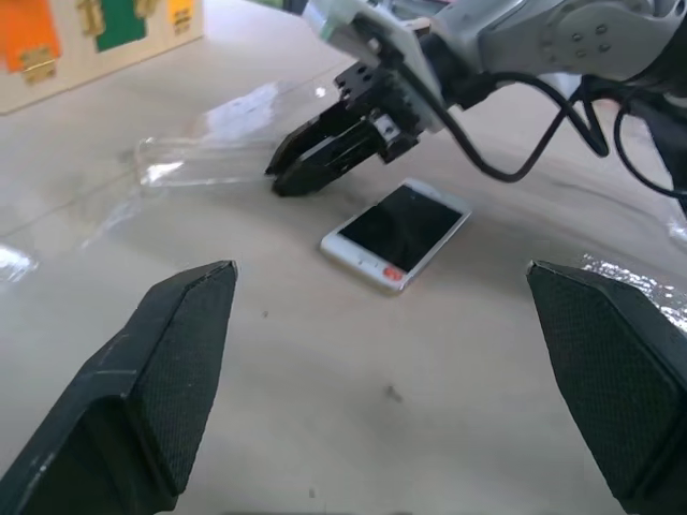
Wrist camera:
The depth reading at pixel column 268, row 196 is 27.3 cm.
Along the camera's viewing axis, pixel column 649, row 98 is 25.2 cm out.
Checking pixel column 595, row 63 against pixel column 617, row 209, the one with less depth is pixel column 595, row 63.
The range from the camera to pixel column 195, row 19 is 45.8 cm.
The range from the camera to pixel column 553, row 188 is 33.1 cm.
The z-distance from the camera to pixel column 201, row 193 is 26.5 cm.
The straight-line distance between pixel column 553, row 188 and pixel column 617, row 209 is 5.1 cm.
